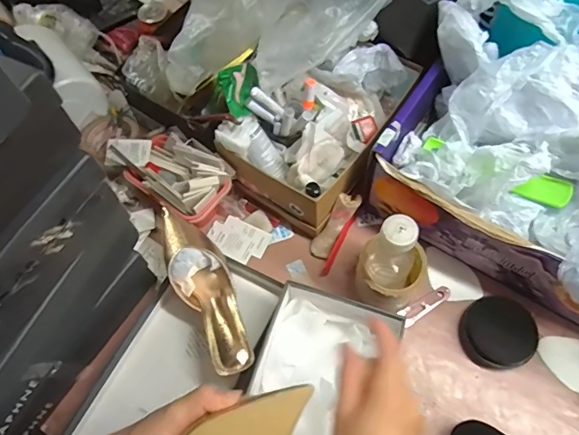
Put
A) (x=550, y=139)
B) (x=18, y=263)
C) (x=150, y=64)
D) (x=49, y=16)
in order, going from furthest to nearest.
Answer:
(x=49, y=16), (x=150, y=64), (x=550, y=139), (x=18, y=263)

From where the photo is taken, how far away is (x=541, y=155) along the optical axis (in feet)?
1.692

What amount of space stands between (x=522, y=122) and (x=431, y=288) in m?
0.252

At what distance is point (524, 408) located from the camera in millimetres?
577

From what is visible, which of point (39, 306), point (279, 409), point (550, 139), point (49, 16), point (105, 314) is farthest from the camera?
point (49, 16)

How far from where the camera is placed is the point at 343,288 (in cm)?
66.3

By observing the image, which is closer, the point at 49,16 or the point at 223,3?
the point at 223,3

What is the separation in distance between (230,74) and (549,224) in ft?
1.500

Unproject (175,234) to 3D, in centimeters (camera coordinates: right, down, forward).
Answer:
(-15.6, 2.3, 62.5)

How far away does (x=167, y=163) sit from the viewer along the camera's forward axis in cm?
71.8

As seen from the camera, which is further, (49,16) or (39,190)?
(49,16)

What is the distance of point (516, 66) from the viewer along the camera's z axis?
1.796 feet

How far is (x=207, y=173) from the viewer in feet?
2.156

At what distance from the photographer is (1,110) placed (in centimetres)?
32.6

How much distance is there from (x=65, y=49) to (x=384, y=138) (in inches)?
24.45

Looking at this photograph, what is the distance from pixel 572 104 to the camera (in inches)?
21.72

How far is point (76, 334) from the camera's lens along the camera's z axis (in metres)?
0.570

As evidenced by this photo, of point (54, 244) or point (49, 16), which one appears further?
point (49, 16)

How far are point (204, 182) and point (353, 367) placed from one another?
368 mm

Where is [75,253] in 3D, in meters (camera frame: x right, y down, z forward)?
(-0.232, 0.039, 0.495)

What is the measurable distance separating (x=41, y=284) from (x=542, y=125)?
613mm

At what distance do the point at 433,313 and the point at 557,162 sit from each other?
0.252 metres

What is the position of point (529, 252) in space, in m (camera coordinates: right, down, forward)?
(0.282, 0.042, 0.537)
